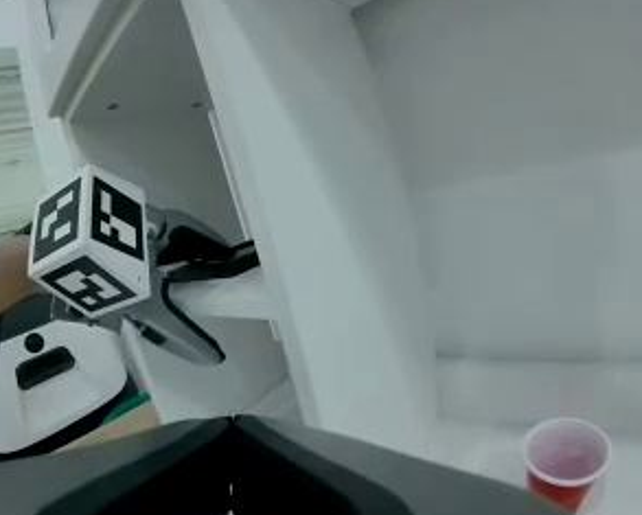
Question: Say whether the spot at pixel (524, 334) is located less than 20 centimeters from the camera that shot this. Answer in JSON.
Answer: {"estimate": false}

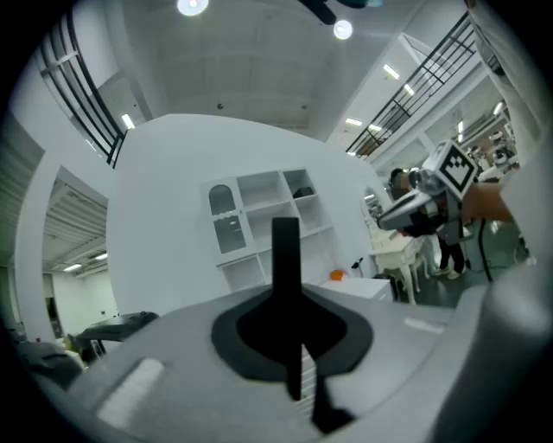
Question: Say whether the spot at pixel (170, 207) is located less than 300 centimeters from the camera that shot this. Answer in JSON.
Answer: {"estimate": true}

